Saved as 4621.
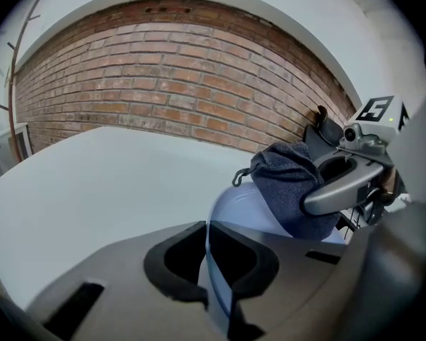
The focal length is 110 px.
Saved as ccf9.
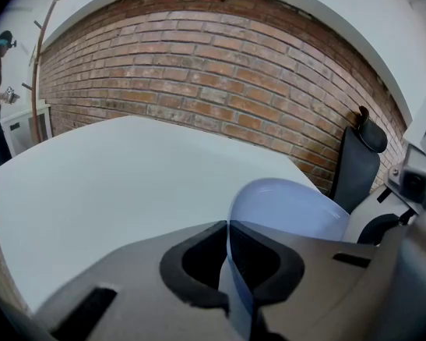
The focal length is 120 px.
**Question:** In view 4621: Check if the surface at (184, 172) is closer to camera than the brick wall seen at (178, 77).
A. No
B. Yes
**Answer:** B. Yes

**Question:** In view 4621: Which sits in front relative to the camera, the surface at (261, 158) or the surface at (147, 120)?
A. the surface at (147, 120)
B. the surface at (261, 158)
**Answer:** B. the surface at (261, 158)

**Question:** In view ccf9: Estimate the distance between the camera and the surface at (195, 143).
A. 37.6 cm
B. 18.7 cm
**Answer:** A. 37.6 cm

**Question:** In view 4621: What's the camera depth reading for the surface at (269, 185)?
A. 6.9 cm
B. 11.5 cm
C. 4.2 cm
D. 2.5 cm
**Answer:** B. 11.5 cm

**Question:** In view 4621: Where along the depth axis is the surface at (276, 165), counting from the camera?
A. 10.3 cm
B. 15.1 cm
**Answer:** A. 10.3 cm

